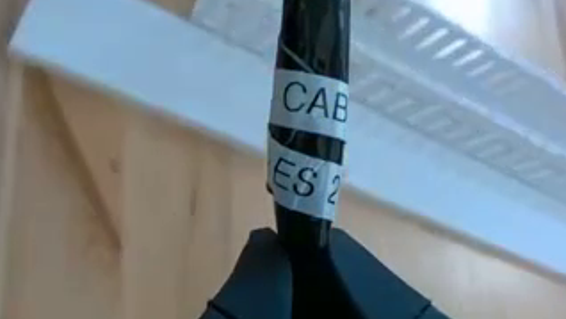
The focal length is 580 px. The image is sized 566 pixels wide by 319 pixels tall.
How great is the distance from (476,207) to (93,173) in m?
0.224

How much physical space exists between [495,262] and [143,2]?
24.9cm

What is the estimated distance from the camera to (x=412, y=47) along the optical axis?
0.350 meters

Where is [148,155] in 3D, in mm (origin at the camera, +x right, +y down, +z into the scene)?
(-61, -2, 259)

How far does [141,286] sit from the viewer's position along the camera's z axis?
23.8 cm

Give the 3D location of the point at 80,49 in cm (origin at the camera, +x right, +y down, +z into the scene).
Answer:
(-8.6, -4.7, 24.1)

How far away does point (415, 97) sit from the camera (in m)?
0.340

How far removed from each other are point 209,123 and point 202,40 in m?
0.041

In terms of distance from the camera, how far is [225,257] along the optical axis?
25.9cm

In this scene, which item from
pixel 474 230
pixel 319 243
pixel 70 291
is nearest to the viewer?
pixel 319 243

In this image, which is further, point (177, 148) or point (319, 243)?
point (177, 148)

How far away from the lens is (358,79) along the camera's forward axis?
12.61 inches

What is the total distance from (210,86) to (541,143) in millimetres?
207

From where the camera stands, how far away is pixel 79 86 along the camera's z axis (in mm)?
253

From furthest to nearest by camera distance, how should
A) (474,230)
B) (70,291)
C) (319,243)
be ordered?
1. (474,230)
2. (70,291)
3. (319,243)

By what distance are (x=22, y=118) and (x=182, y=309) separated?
0.105 metres

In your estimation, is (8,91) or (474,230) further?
(474,230)

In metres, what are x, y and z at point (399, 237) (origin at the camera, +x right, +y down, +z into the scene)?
(0.062, 0.042, 0.310)

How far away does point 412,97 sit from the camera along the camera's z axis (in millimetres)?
338

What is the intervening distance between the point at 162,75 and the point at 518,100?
0.233 metres

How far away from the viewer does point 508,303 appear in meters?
0.347

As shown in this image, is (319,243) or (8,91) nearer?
(319,243)

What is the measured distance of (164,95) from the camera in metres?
0.255
